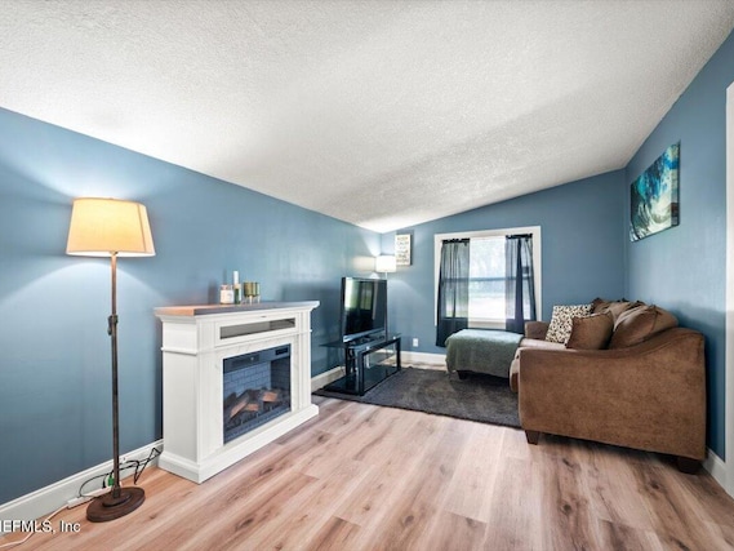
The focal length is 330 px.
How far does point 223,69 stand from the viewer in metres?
1.47

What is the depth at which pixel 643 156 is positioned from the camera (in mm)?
3373

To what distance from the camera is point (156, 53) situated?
4.33 ft

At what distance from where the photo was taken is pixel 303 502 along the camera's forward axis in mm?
1713

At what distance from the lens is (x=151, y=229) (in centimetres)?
207

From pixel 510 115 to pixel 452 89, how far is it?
0.65 meters

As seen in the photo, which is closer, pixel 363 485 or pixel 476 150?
pixel 363 485

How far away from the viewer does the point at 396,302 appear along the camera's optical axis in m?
5.17

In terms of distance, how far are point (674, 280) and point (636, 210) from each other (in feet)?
3.83

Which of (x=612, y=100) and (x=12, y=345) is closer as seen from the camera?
(x=12, y=345)

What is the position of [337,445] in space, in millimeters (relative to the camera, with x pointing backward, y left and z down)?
(-2346, 220, 1208)

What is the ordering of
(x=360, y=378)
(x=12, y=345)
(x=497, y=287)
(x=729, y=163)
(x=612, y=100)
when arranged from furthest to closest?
(x=497, y=287) > (x=360, y=378) > (x=612, y=100) > (x=729, y=163) > (x=12, y=345)

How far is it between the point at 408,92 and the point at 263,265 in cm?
186

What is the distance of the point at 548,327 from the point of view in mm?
3979

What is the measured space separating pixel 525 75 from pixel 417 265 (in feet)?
10.7

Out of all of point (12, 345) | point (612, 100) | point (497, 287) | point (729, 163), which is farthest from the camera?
point (497, 287)

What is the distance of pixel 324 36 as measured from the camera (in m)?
1.40

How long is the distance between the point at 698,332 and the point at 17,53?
12.1ft

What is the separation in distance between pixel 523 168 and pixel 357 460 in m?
3.12

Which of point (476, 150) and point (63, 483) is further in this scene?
point (476, 150)

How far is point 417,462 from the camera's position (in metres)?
2.14

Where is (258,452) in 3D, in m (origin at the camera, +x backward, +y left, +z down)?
(-2.25, 0.75, 1.22)

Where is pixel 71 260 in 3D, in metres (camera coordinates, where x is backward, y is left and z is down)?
(-1.70, 1.60, -0.08)
